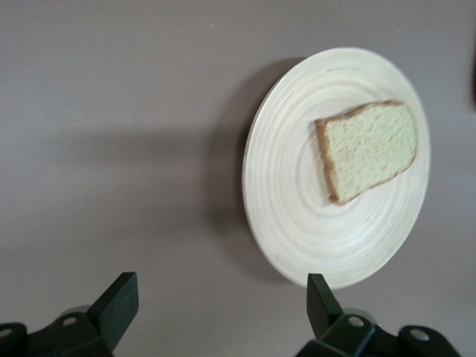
How far is it from the fingertips to the plate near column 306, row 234? -> about 23.7 cm
How far is it from the fingertips to the bread? -> about 30.7 cm
